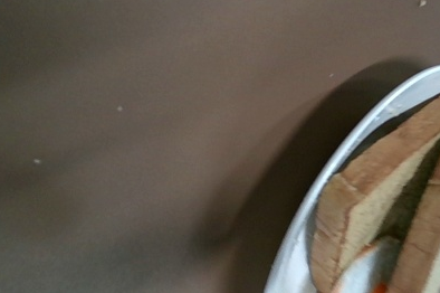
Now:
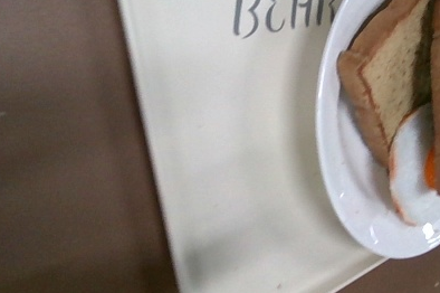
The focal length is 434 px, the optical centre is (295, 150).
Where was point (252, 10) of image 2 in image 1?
out of view
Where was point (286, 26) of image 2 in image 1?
out of view
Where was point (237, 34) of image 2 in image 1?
out of view
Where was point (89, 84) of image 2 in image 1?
out of view
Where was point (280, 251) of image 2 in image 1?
out of view
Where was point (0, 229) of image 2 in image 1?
out of view
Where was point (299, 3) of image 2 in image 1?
out of view
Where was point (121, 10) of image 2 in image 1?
out of view
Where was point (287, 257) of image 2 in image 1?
out of view
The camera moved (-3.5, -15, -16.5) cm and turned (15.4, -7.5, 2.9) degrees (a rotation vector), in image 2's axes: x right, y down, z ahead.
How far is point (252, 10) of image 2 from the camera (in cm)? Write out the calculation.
Match in image 1: out of view, so can't triangulate
Estimated depth ≈ 23.9 cm
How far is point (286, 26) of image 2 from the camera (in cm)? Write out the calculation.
Match in image 1: out of view, so can't triangulate
Estimated depth ≈ 25.5 cm
